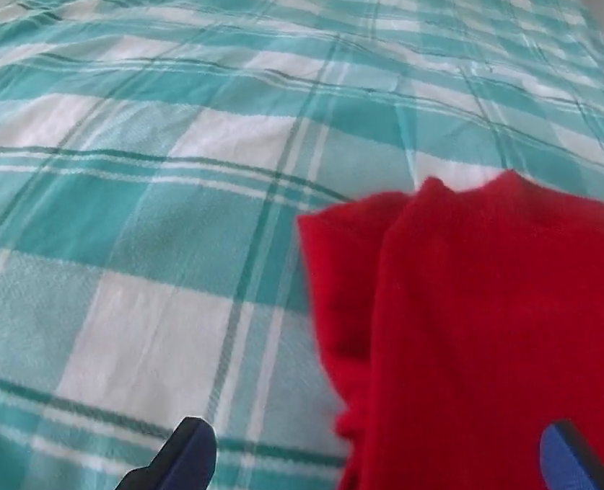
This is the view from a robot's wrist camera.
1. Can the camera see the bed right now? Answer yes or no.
Yes
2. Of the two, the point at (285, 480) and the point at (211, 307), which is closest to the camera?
The point at (285, 480) is closer to the camera.
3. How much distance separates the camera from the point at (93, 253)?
It's about 23.7 centimetres away.
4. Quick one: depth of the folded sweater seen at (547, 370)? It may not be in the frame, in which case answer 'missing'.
It's about 19.8 centimetres away.
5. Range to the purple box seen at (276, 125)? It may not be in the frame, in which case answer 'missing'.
missing
